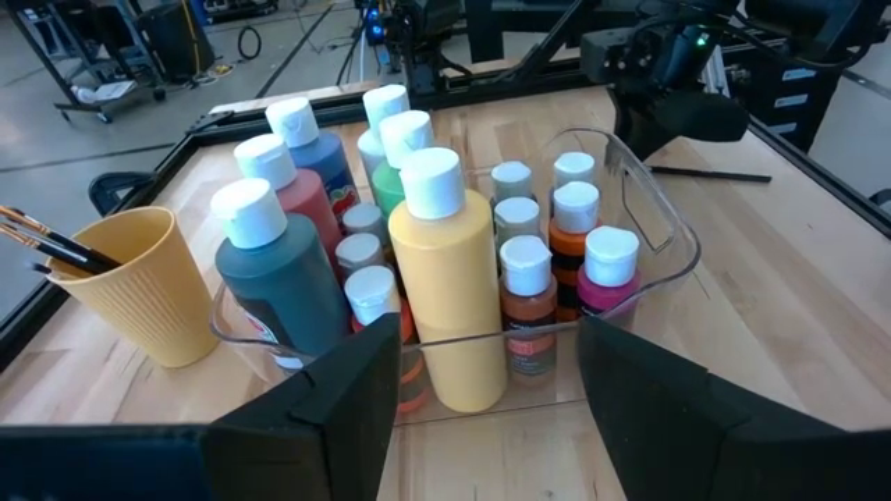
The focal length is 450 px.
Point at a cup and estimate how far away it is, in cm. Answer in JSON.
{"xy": [146, 297], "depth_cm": 30.2}
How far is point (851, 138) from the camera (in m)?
1.977
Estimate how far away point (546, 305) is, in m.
0.248
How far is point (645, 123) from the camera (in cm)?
40.5
